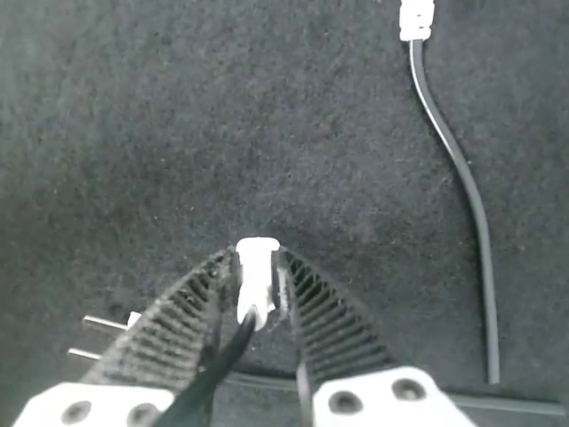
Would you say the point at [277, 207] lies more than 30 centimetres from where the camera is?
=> no
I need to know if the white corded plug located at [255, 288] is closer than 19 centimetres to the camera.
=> yes
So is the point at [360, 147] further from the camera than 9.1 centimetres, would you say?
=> yes
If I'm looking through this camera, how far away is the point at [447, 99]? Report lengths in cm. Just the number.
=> 13.3
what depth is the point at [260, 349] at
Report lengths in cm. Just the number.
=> 15.3
